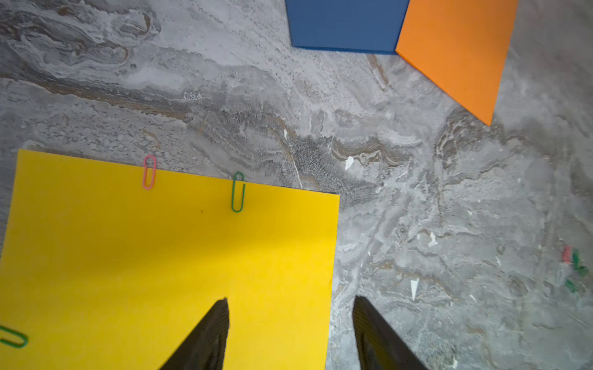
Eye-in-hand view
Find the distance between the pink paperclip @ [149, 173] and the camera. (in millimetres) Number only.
140
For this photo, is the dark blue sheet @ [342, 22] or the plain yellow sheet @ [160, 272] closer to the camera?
plain yellow sheet
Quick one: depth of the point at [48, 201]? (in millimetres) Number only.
124
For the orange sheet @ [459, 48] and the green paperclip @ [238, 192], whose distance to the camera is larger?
orange sheet
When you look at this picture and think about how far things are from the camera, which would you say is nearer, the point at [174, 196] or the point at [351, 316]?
point at [174, 196]
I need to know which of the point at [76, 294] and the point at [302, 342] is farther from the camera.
point at [302, 342]
